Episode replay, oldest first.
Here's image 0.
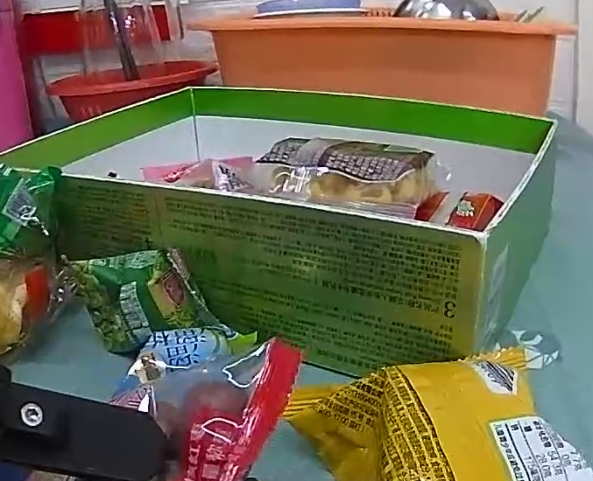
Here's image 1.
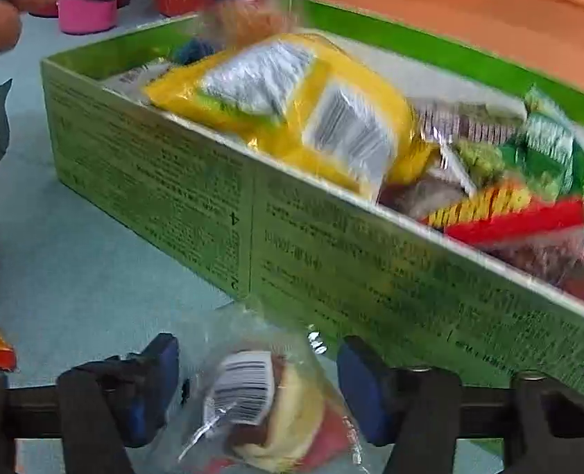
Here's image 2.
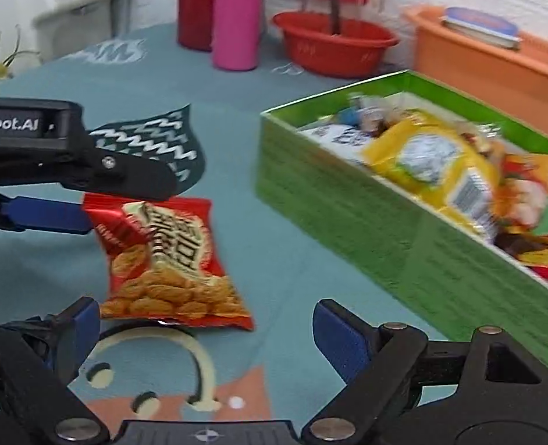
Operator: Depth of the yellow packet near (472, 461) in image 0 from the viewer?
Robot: The depth is 14.9 cm.
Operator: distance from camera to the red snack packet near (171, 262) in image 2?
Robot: 21.3 cm or so.
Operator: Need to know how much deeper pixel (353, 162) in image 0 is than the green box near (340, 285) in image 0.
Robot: Just about 6.5 cm.
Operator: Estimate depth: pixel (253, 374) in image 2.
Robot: Close to 20.9 cm.
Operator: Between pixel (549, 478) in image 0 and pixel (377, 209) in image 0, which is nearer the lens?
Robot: Pretty sure it's pixel (549, 478) in image 0.
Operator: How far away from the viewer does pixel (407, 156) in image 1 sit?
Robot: 18.9 cm, roughly.
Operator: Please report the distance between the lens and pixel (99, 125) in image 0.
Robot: Somewhere near 41.0 cm.
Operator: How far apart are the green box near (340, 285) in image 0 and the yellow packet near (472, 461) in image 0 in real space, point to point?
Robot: roughly 10.0 cm
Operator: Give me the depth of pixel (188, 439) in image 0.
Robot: 12.6 cm.
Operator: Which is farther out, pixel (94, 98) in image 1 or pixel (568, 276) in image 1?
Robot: Pixel (94, 98) in image 1, I'd say.
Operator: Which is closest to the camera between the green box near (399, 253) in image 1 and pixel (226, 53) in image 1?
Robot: The green box near (399, 253) in image 1, by the look of it.
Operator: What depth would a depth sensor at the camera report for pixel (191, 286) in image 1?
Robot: About 20.5 cm from the camera.
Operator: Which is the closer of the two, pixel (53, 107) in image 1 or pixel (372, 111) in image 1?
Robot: Pixel (372, 111) in image 1 is closer to the camera.
